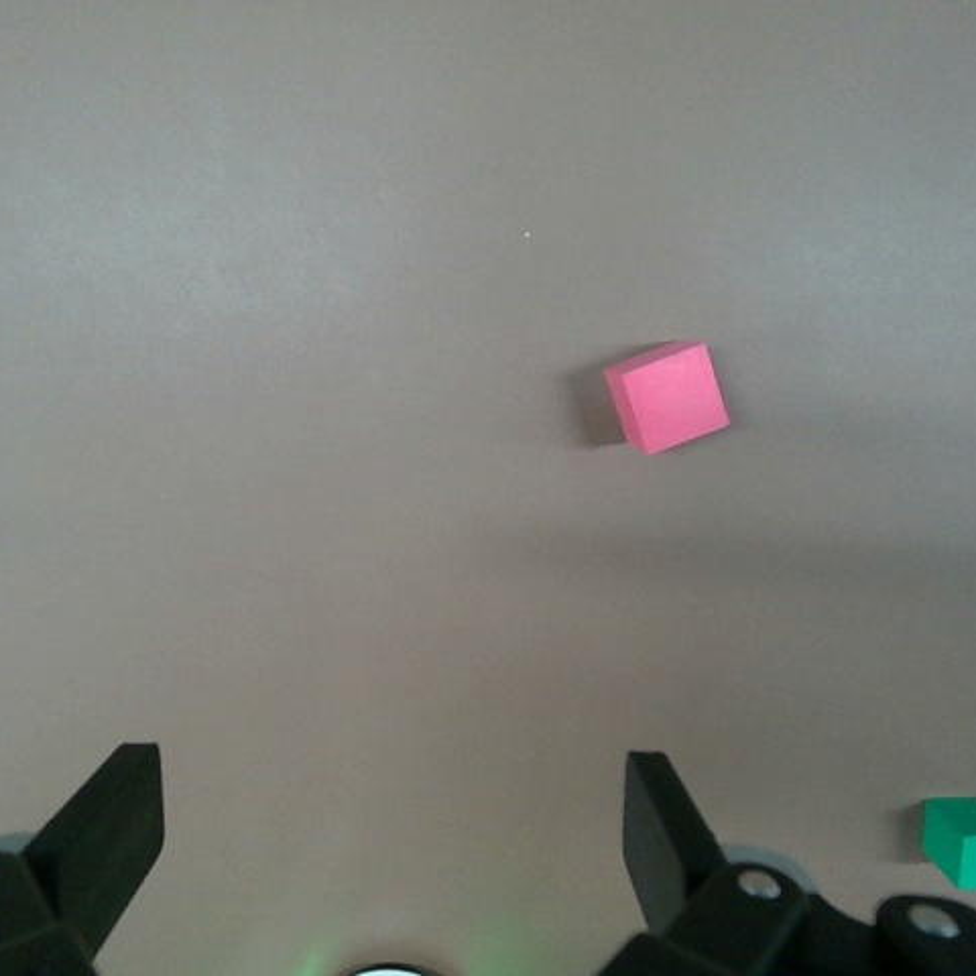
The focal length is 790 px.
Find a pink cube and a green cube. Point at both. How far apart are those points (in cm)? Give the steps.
Pink cube: pixel (665, 391), depth ≈ 53.1 cm
Green cube: pixel (972, 842), depth ≈ 61.6 cm
Gap across the image ≈ 43.6 cm
Depth gap = 61.6 − 53.1 = 8.5 cm
Straight-line distance = √(gap across the image² + depth gap²) = √(43.6² + 8.5²) = 44.4 cm
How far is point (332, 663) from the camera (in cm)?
64.0
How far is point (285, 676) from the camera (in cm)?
64.3
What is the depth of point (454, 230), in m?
0.565
